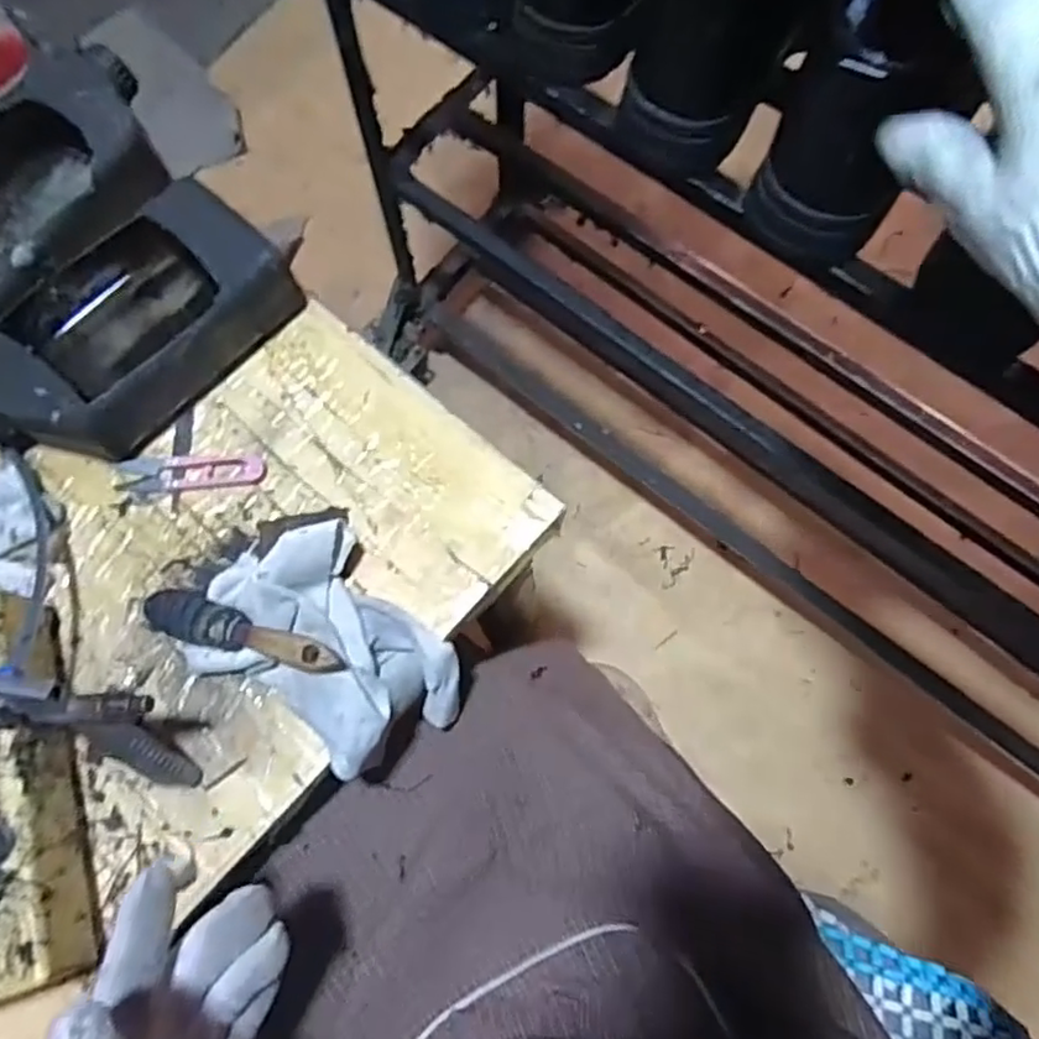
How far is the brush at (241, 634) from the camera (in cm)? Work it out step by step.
Opposite edges: (144, 601), (344, 668)
Actual size across the view ≈ 13.0 cm
Size in the image = √((344 - 144)² + (668 - 601)²) = 211 px
Focal length ≈ 740 px
Depth = focal length · actual size / size in the image = 740 · 13.0 / 211 = 45.6 cm
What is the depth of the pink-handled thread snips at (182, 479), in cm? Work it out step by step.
Opposite edges: (118, 479), (266, 472)
Actual size across the view ≈ 10.4 cm
Size in the image = √((266 - 118)² + (479 - 472)²) = 148 px
Depth = focal length · actual size / size in the image = 740 · 10.4 / 148 = 52.0 cm
